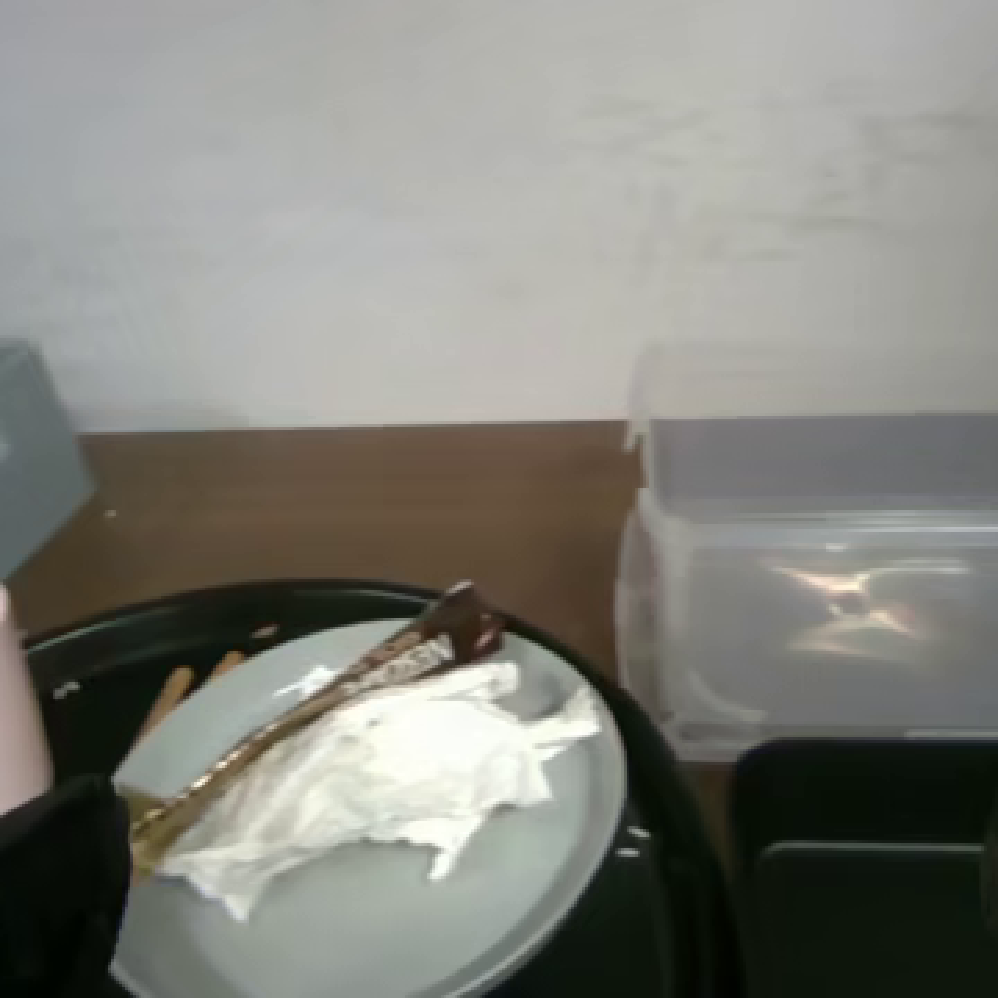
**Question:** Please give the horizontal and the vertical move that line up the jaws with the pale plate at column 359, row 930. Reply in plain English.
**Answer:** It needs 6.3 cm to the left and 17.7 cm down.

